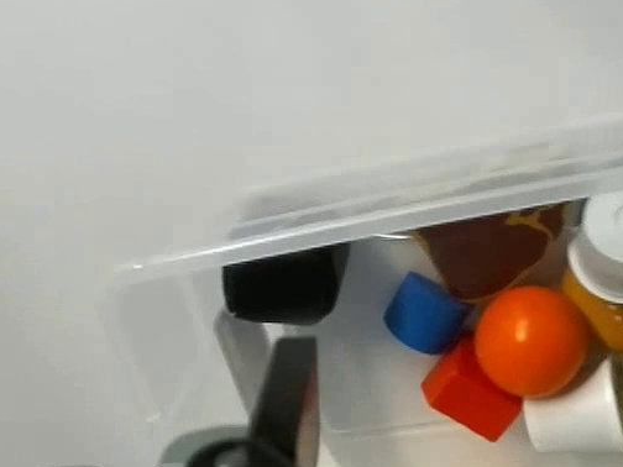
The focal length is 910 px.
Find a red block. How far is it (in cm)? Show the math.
Pixel: (465, 394)
Endpoints: (440, 360), (507, 427)
Apparent size = √((507 - 440)² + (427 - 360)²) = 95 px
True size ≈ 4.6 cm
Distance from the camera = focal length × true size / apparent size = 910 × 4.6 / 95 = 44.1 cm
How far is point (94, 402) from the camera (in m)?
0.501
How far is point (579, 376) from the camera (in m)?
0.429
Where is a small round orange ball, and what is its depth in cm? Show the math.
Pixel: (530, 336)
Endpoints: (475, 342), (587, 342)
Apparent size = 587 - 475 = 112 px
True size ≈ 5.2 cm
Distance from the camera = focal length × true size / apparent size = 910 × 5.2 / 112 = 42.2 cm
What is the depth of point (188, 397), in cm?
49.0
